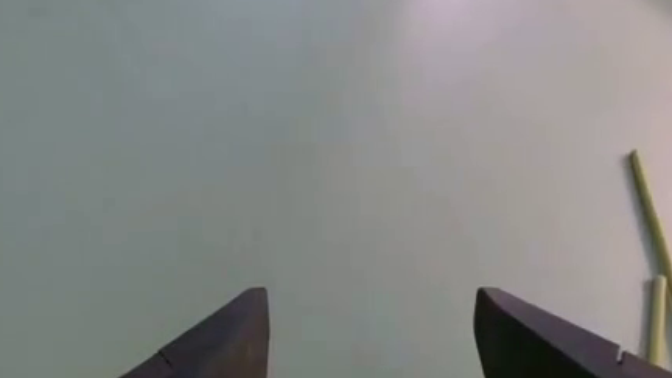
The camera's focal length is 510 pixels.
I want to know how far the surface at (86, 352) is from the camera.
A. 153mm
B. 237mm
A
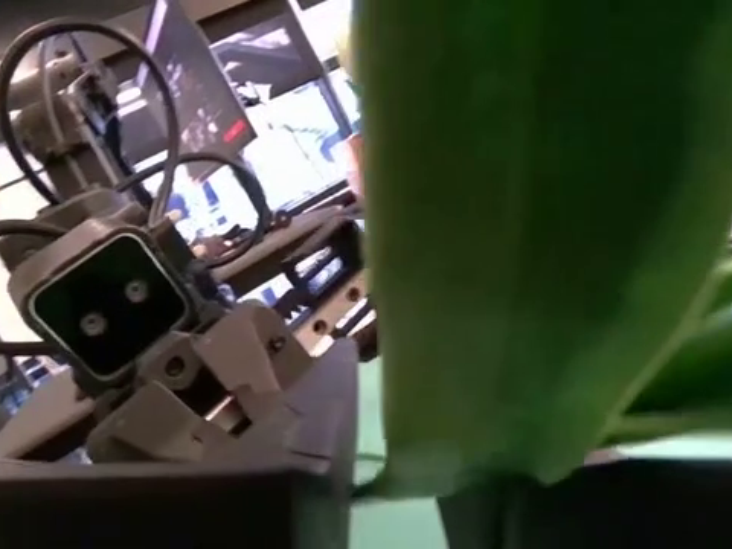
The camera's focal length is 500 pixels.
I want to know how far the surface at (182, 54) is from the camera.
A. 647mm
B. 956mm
B
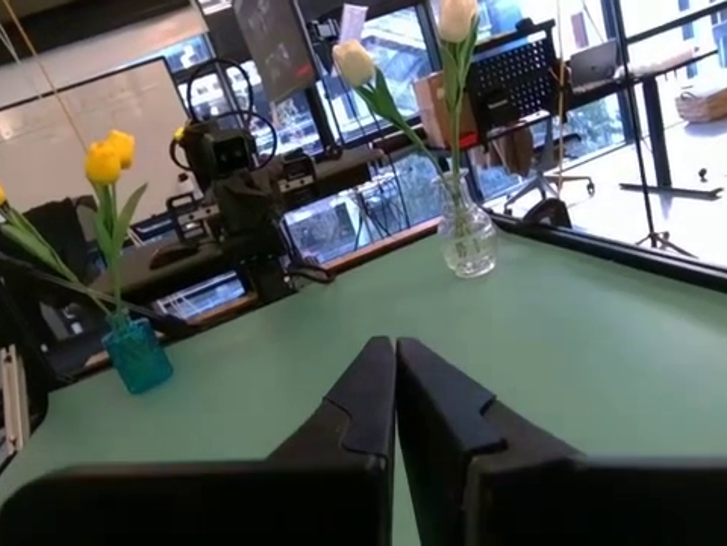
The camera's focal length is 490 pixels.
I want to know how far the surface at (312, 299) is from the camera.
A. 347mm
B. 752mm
B
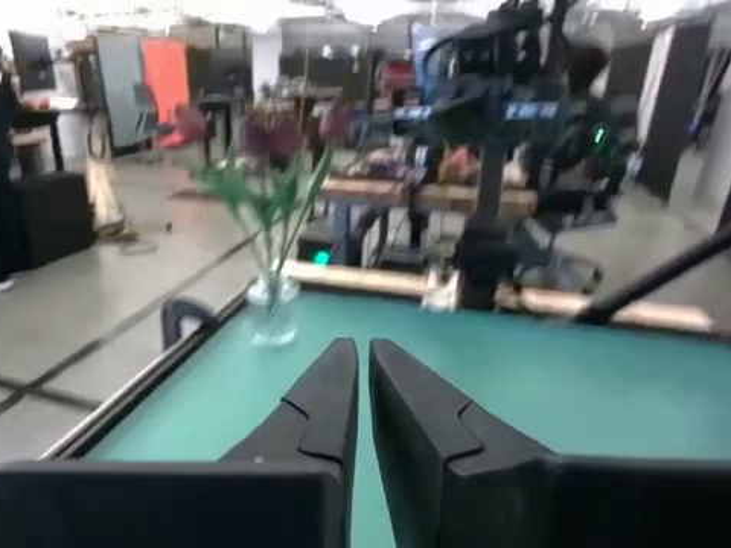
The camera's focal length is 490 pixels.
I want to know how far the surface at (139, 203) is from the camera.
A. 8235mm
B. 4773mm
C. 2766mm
B
